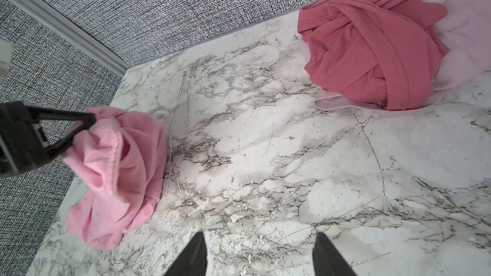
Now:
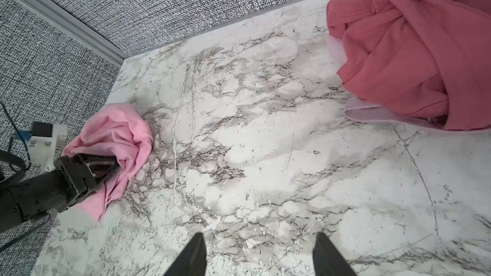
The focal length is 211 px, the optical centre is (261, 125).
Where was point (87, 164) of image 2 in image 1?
hidden
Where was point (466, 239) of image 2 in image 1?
[405, 196]
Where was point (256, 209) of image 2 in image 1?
[240, 189]
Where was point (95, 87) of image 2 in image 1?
[99, 95]
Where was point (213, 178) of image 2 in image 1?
[204, 166]
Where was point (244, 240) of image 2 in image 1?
[229, 216]
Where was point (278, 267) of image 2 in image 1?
[256, 235]
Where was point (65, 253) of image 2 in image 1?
[65, 244]
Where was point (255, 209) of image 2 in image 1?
[239, 189]
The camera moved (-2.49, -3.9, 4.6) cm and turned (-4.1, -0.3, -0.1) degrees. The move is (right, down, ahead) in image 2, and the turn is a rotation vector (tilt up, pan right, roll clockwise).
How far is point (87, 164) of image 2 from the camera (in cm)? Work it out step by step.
Match in image 1: hidden, so can't triangulate
Depth ≈ 37.2 cm
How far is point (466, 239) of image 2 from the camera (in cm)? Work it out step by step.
Match in image 1: (405, 196)
Lens distortion: small, but non-square pixels can throw off triangulation
Depth ≈ 18.8 cm
